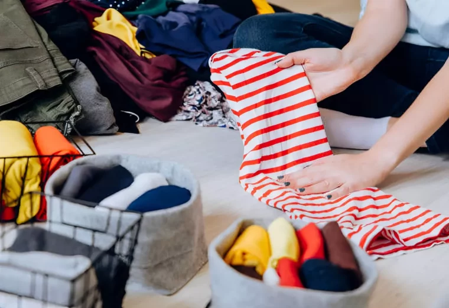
> Edge to edge, how wide is the fabric storage bin @ (159, 228)?
(a) 50.7 cm
(b) 24.1 cm
(b)
> Okay, and how long is the folded clothing pile @ (296, 256)?
(a) 19.1 cm
(b) 8.0 cm
(c) 12.3 cm
(d) 29.6 cm
(a)
> Of the fabric storage bin @ (159, 228) and the orange folded garment @ (52, 156), which one is farther from the camera?
(a) the orange folded garment
(b) the fabric storage bin
(a)
> Please work out how wide the orange folded garment @ (52, 156) is.
(a) 5.4 cm
(b) 7.9 cm
(b)
